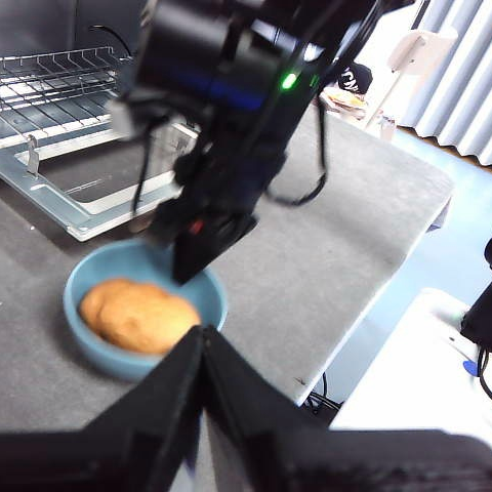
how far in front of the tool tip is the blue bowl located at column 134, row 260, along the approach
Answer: 10.0 in
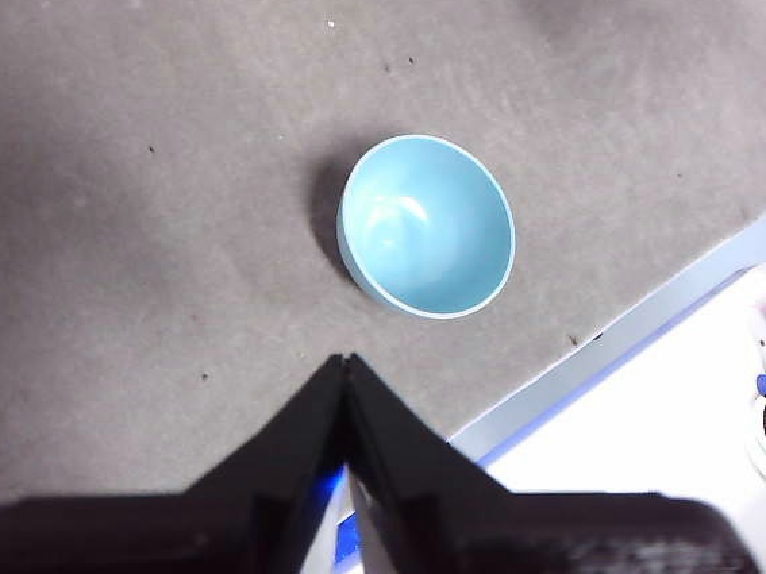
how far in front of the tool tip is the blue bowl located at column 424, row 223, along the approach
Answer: 12.1 in
